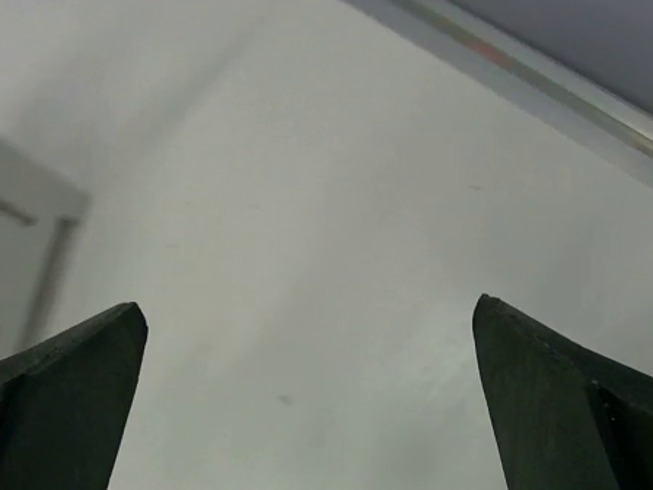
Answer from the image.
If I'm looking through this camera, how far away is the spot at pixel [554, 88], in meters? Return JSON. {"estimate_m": 0.299}
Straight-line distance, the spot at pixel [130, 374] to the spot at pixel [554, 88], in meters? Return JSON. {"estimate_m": 0.258}
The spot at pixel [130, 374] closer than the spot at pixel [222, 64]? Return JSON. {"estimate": true}
